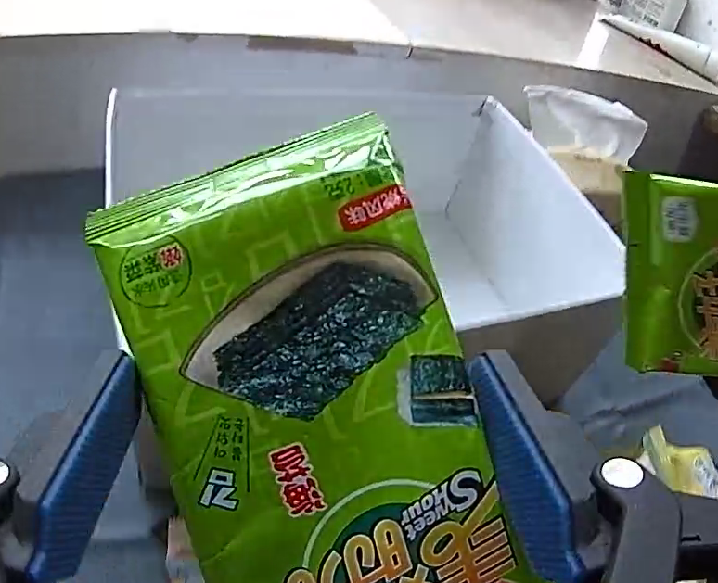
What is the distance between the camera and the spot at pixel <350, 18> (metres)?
Approximately 0.463 m.
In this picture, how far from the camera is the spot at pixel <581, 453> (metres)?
Approximately 0.087 m.
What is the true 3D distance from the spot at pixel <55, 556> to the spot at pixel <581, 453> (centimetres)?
Approximately 8.2 cm.
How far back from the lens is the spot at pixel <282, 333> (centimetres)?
Approximately 11.8 cm.
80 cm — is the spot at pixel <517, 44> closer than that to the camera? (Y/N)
Y.
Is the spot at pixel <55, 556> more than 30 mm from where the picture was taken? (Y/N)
Y.
